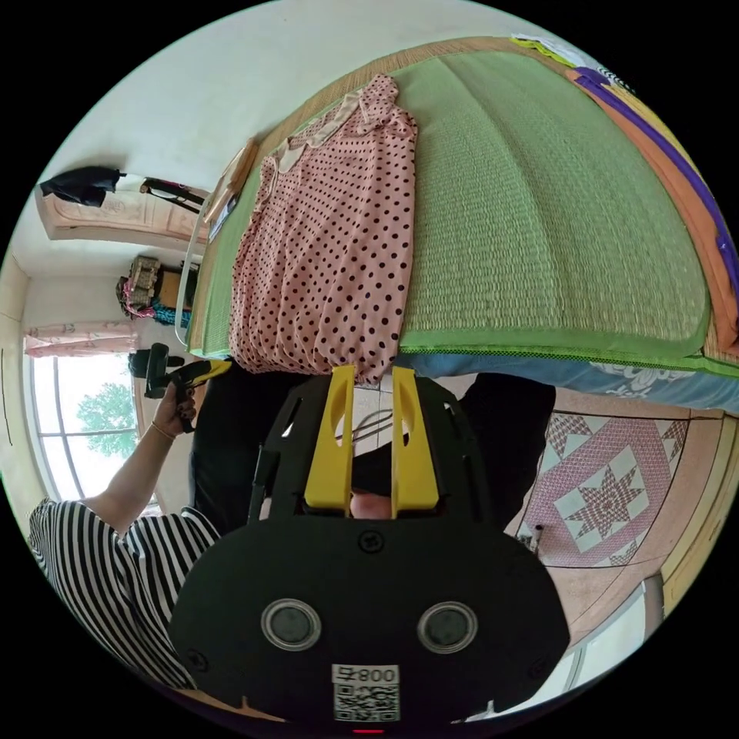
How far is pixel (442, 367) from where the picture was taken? 22.1 cm
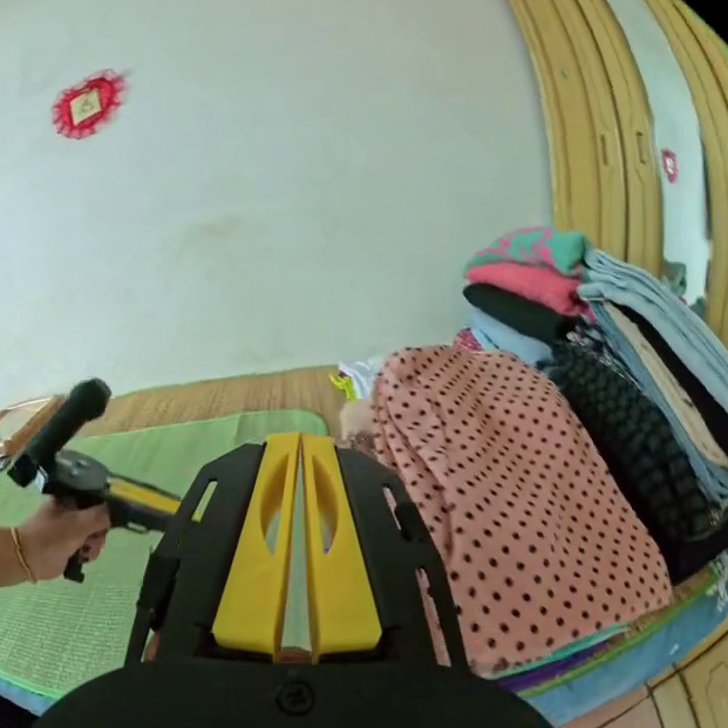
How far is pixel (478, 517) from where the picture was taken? 27.6 cm
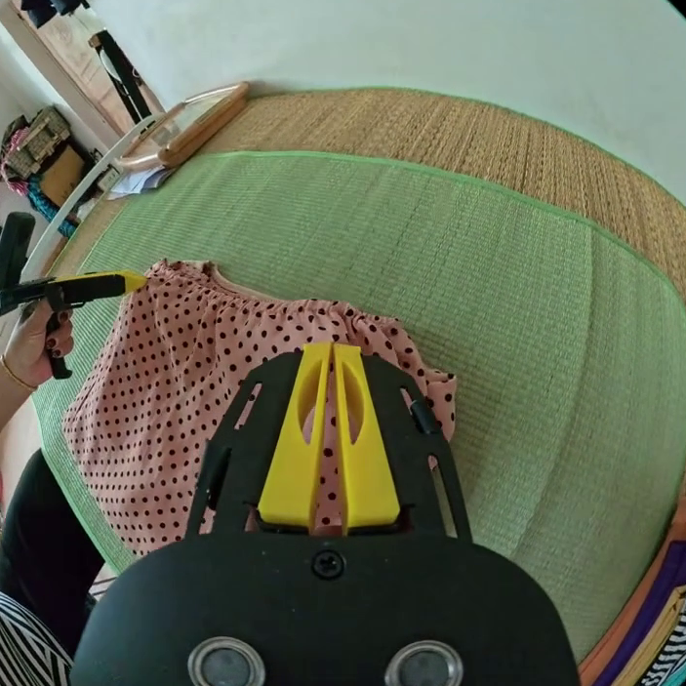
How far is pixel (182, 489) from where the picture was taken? 24.0 cm
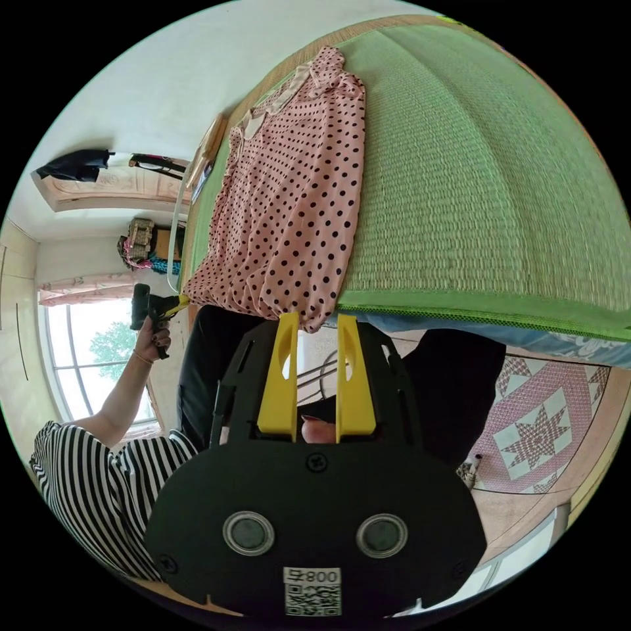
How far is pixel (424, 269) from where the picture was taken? 13.4 cm
